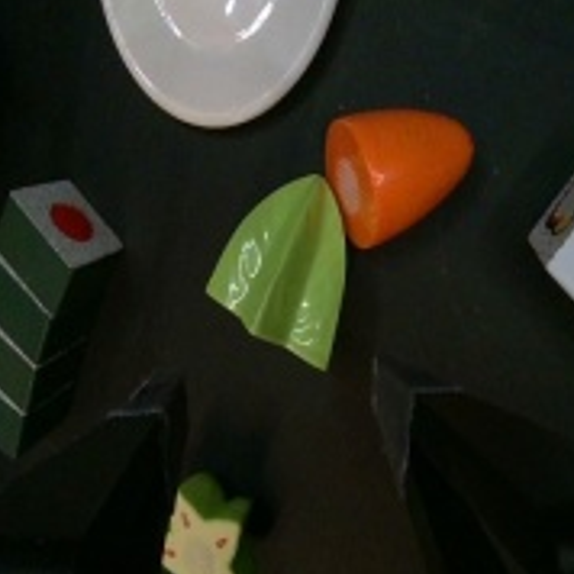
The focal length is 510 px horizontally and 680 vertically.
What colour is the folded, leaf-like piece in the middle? It is light green.
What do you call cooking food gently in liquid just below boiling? Simmering
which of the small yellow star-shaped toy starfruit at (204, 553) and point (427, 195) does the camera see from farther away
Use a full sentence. It would be the small yellow star-shaped toy starfruit at (204, 553).
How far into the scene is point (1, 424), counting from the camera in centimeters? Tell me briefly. About 23.4 cm.
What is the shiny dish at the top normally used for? It is normally used for holding or serving food.
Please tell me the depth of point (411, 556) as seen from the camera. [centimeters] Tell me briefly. About 21.8 cm.
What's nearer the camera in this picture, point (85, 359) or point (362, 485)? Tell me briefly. The nearer one is point (362, 485).
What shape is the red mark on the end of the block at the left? Roughly round or oval
